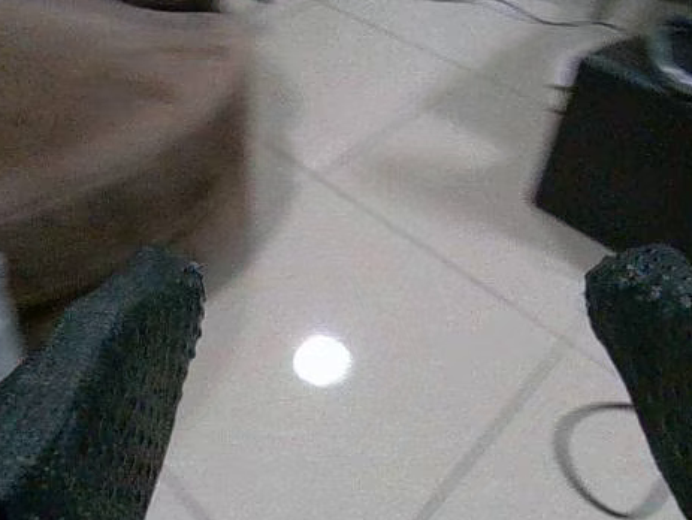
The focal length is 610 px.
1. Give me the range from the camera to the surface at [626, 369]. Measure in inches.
3.9 in
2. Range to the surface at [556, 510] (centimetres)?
76.3 cm
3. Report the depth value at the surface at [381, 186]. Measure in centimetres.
114.1 cm
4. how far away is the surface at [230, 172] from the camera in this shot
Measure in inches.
33.9 in
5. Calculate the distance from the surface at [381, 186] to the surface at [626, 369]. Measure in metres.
1.053 m
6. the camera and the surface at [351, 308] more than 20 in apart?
Yes
